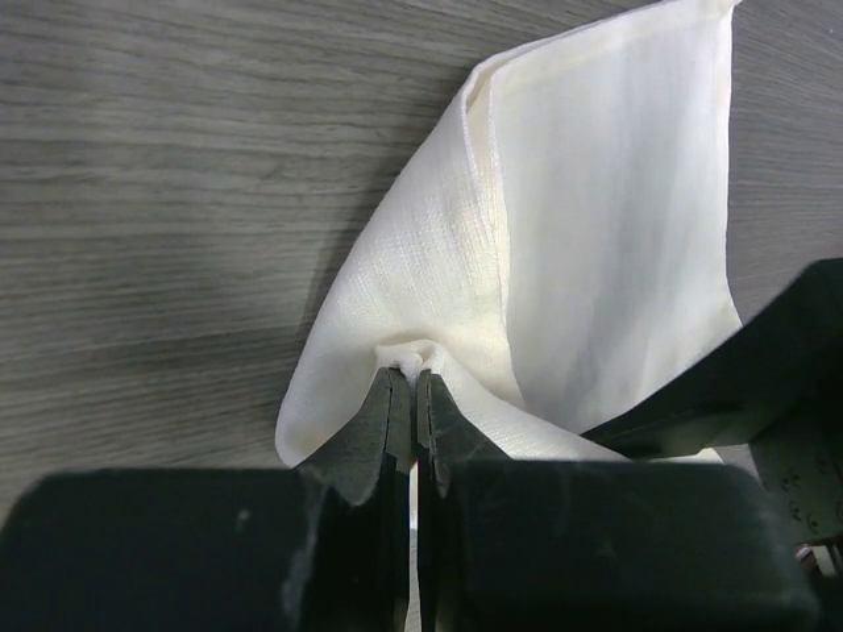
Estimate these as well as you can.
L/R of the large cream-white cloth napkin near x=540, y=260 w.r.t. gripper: right
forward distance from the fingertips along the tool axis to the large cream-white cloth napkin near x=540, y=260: 57 mm
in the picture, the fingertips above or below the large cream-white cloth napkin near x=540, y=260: below
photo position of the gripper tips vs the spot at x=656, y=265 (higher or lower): lower
